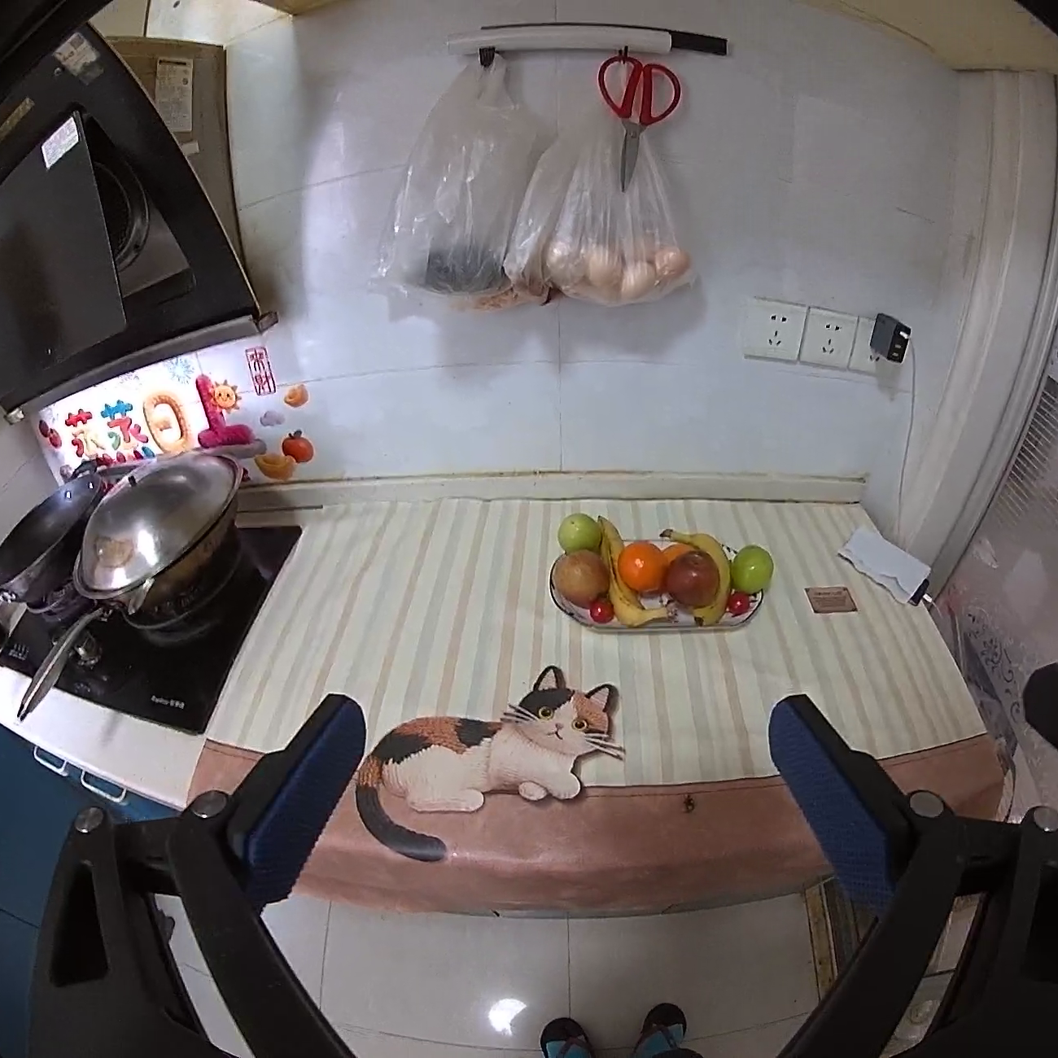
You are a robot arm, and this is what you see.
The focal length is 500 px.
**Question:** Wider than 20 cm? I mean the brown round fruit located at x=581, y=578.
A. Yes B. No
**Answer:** B

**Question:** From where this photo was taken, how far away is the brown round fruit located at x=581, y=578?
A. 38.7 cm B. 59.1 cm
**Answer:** B

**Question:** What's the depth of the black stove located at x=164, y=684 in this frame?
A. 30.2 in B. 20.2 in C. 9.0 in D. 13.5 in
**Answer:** B

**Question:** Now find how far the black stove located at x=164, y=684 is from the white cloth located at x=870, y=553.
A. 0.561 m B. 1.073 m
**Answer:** B

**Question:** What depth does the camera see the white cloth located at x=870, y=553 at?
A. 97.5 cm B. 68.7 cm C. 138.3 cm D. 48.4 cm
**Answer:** B

